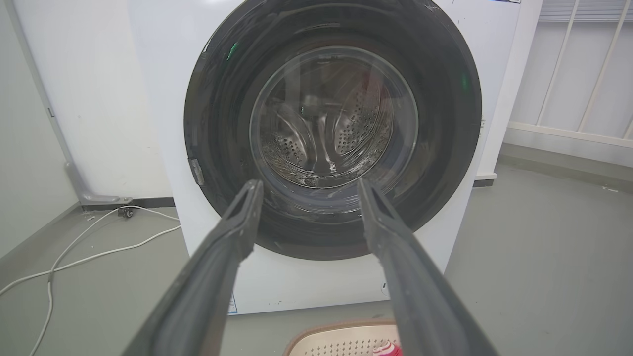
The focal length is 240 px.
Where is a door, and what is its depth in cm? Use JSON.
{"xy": [217, 99], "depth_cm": 36.7}
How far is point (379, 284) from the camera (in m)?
0.617
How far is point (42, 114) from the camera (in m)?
0.859
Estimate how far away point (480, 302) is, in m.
0.674
